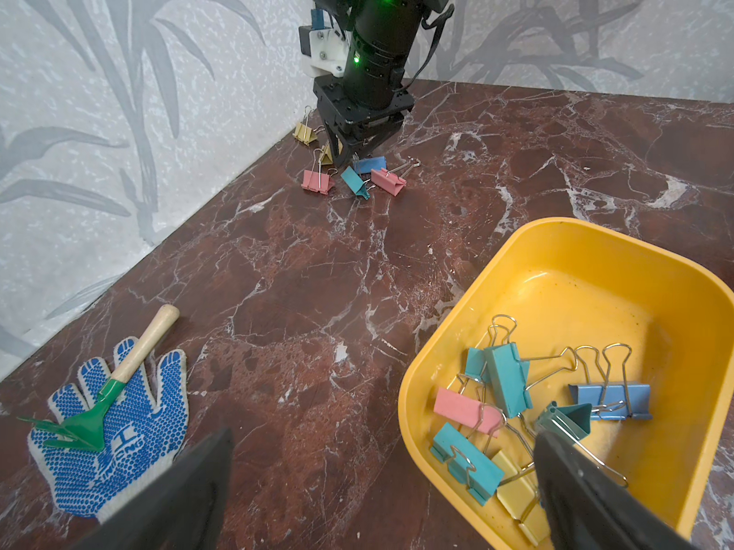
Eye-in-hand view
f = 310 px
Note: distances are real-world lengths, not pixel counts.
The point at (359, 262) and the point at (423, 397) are 18.4 cm apart.
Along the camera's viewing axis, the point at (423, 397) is 25.5 cm out.
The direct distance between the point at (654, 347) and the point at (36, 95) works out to 70.3 cm.
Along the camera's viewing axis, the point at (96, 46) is 41.1 cm out.
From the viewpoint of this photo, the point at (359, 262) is 39.2 cm away.
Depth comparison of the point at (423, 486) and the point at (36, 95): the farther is the point at (36, 95).
